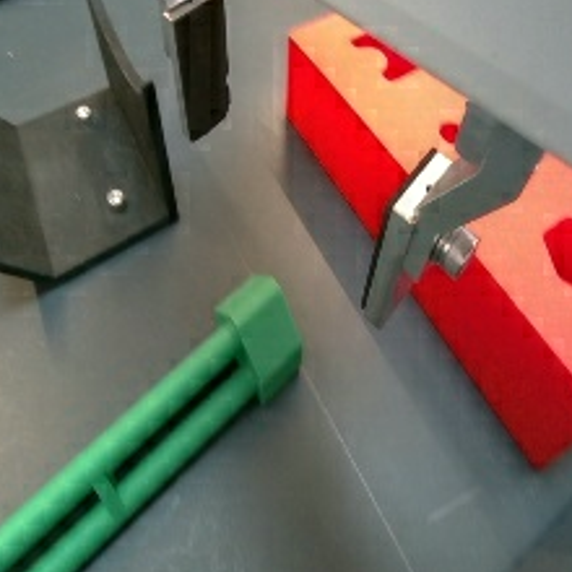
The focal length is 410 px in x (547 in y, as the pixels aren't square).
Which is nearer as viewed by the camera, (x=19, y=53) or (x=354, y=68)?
(x=354, y=68)

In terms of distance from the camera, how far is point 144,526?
17.5 centimetres

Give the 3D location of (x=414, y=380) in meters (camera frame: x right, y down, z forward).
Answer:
(0.066, 0.036, 0.212)

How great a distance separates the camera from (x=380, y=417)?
202 mm

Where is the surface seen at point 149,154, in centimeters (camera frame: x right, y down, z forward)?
(-8.2, -5.9, 23.9)

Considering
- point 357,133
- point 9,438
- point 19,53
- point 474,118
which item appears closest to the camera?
point 474,118

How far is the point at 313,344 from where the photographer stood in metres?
0.22

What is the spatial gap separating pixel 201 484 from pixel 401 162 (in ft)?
0.51

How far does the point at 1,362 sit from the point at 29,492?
5.9cm

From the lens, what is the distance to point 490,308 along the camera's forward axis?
188 millimetres

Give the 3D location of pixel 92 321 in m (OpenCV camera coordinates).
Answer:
(-0.107, 0.015, 0.220)

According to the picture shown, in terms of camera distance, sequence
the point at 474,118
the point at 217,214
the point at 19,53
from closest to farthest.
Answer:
the point at 474,118 → the point at 217,214 → the point at 19,53

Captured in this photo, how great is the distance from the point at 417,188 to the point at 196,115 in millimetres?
95

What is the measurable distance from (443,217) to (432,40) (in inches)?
1.61

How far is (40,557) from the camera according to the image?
167 millimetres

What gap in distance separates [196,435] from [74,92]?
9.70 inches

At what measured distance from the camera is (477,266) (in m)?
0.19

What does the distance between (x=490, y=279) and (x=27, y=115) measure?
32.4 centimetres

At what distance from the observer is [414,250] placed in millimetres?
114

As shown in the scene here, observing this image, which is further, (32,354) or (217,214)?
(217,214)

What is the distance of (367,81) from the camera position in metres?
0.24

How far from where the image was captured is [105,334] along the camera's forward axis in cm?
21.6

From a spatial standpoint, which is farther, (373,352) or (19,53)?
(19,53)
